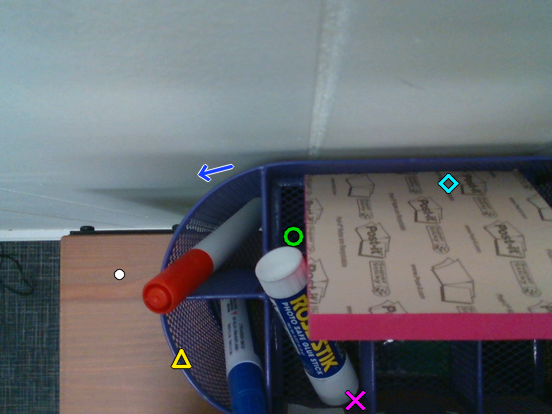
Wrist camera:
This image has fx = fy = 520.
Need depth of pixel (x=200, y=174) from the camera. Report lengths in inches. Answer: Looking through the camera, pixel (x=200, y=174) is about 11.6 in away.
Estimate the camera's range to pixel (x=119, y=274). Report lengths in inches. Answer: The distance between the lens and pixel (x=119, y=274) is 13.1 in.
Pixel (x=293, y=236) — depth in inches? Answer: The z-distance from the camera to pixel (x=293, y=236) is 10.4 in.
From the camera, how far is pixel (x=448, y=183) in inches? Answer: Looking through the camera, pixel (x=448, y=183) is about 9.7 in away.
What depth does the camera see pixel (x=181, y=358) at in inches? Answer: Pixel (x=181, y=358) sits 8.7 in from the camera.
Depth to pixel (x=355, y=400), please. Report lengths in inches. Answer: Looking through the camera, pixel (x=355, y=400) is about 9.5 in away.
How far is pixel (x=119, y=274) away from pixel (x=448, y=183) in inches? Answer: Between pixel (x=119, y=274) and pixel (x=448, y=183), the distance is 8.2 in.
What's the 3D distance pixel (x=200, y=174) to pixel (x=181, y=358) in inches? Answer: The direct distance between pixel (x=200, y=174) and pixel (x=181, y=358) works out to 4.3 in.
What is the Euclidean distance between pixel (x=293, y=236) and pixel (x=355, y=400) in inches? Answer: Straight-line distance, pixel (x=293, y=236) to pixel (x=355, y=400): 3.2 in.
